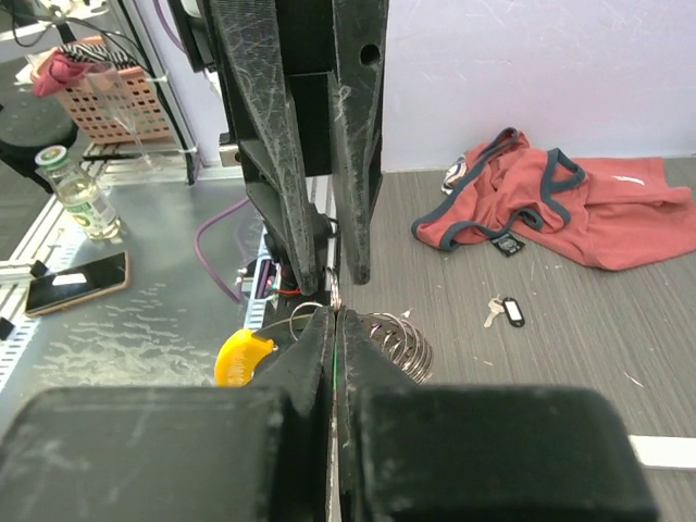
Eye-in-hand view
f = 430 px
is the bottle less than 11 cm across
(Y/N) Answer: Y
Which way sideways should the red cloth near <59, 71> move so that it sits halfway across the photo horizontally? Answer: Right
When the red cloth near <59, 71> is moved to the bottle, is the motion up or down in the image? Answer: Down
